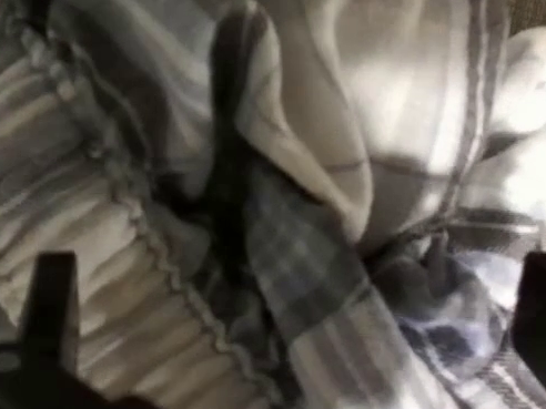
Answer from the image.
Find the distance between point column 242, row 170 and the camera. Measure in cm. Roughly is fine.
about 18 cm
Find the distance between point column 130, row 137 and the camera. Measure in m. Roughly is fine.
about 0.18 m
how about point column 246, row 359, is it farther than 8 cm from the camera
yes
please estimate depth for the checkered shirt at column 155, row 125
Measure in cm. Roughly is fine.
about 18 cm
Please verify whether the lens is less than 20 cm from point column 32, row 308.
yes
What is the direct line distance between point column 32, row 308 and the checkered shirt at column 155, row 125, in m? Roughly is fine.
about 0.06 m
